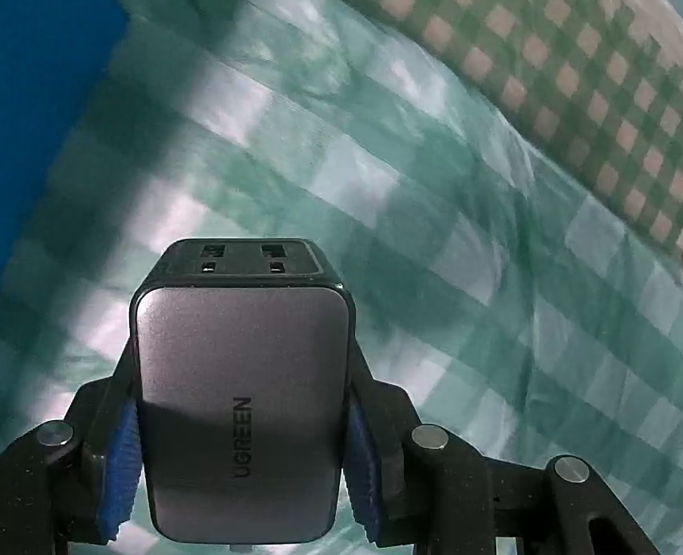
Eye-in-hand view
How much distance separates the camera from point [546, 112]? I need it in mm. 577
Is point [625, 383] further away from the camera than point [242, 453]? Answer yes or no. yes
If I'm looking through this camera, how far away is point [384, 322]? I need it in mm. 234
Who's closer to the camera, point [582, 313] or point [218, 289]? point [218, 289]
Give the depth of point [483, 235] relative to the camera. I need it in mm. 230
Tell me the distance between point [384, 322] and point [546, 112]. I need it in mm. 482
